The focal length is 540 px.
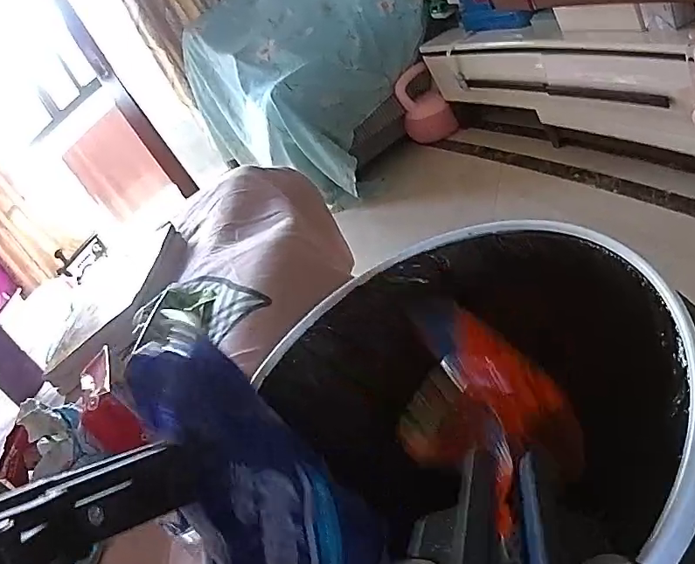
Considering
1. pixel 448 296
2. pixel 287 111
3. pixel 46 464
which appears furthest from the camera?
pixel 287 111

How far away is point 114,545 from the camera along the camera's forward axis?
27.5cm

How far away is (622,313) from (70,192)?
13.354 feet

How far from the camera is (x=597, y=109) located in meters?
1.022

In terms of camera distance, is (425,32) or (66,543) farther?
(425,32)

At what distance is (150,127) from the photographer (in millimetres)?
2471

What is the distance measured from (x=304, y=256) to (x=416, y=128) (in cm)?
135.7

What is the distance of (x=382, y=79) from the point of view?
161.3 centimetres

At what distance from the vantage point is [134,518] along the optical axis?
0.137 meters

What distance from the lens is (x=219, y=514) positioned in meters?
0.159

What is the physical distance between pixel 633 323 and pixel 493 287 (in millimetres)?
72

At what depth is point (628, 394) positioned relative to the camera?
195 millimetres

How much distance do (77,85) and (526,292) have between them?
159.48 inches

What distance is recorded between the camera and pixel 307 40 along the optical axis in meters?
1.616

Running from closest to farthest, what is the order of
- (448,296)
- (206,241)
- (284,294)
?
(448,296), (284,294), (206,241)

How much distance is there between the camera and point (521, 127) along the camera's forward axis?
4.518 ft

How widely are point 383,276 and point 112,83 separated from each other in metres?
2.577

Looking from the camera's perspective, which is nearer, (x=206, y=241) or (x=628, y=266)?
(x=628, y=266)

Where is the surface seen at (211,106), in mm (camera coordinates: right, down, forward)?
(-609, -736, 2159)

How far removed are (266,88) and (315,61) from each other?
18.0cm

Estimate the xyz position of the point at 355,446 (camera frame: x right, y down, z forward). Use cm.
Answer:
(0.2, 8.1, 25.8)

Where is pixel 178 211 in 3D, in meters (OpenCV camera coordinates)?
(-0.231, -0.095, 0.700)

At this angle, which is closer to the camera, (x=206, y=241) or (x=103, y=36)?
(x=206, y=241)
